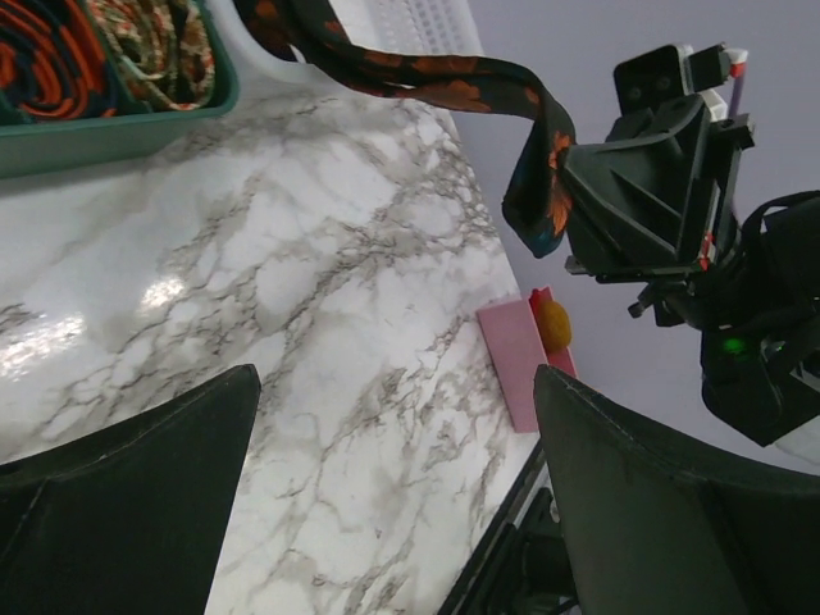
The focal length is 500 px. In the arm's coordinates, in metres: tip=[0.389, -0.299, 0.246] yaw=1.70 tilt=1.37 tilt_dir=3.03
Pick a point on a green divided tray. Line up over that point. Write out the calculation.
Green divided tray: pixel (55, 146)
Where the gripper would land: (103, 443)
Error right in the picture ≈ -0.072 m
Error up in the picture ≈ 0.131 m
Picture right, in the arm's axes = (cos(yaw), sin(yaw)) = (cos(1.70), sin(1.70)) = (-0.129, 0.992)
Picture up, in the arm's axes = (-sin(yaw), cos(yaw)) = (-0.992, -0.129)
Move = error right × picture right + error up × picture up = -0.072 × (-0.129, 0.992) + 0.131 × (-0.992, -0.129) = (-0.121, -0.088) m
New position = tip + move = (0.389, -0.299) + (-0.121, -0.088) = (0.268, -0.387) m
Length of the move = √((-0.121)² + (-0.088)²) = 0.150 m
Lined up already (within 0.02 m)? 0.150 ≥ 0.02, so no
